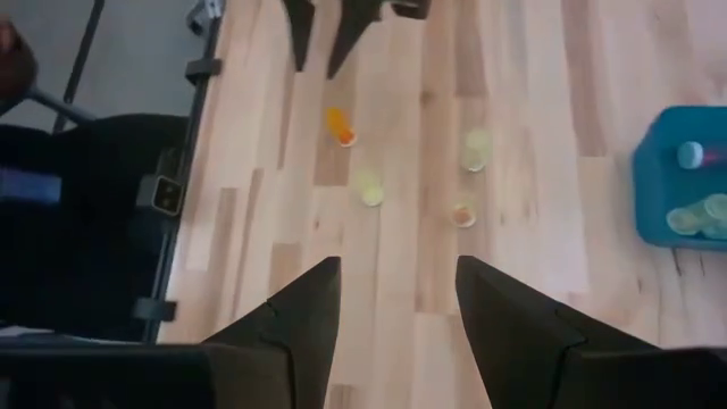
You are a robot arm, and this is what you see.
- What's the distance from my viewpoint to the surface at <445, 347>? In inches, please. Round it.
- 15 inches, roughly.
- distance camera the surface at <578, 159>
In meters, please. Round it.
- About 0.40 meters from the camera.
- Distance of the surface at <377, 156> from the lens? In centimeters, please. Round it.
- It's about 46 centimeters away.
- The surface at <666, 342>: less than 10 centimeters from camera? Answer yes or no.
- No.
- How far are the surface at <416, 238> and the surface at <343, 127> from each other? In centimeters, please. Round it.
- Looks like 15 centimeters.
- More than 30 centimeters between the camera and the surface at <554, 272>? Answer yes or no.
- Yes.
